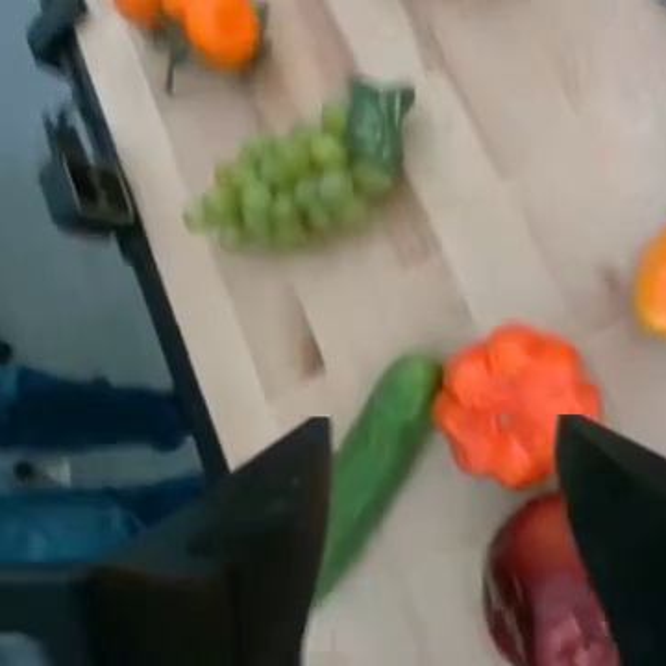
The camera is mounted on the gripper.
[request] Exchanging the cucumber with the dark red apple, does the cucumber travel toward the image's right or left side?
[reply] right
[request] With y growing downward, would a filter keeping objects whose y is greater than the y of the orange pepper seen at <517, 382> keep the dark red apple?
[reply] yes
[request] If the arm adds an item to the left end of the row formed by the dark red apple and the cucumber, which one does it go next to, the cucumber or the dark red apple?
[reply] the cucumber
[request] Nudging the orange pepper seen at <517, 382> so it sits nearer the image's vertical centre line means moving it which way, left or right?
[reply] left
